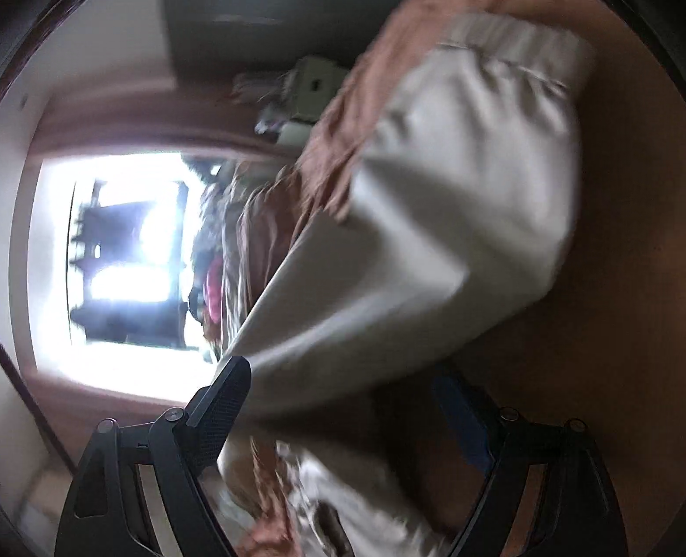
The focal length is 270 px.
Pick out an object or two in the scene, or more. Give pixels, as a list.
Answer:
- bright window (125,254)
- beige jacket (454,210)

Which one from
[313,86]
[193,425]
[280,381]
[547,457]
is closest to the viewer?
[547,457]

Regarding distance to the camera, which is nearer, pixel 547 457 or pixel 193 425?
pixel 547 457

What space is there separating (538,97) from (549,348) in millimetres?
98

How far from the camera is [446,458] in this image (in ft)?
0.351

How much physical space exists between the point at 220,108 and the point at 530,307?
5.491ft

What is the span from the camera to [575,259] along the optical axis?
2.65 inches

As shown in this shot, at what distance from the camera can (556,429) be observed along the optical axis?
0.051m

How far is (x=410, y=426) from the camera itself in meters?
0.134

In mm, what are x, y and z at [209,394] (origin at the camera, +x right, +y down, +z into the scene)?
(-48, 42, 85)

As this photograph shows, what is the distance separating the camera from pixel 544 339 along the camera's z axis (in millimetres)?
76

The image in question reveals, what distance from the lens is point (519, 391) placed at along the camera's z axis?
0.081 m

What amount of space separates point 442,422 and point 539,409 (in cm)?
5.5

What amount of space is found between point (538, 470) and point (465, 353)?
0.208 ft

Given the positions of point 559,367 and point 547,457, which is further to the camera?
point 559,367

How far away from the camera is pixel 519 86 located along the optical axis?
78 mm

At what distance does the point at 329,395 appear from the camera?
0.115m

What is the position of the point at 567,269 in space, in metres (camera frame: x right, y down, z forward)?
(0.077, -0.004, 0.071)
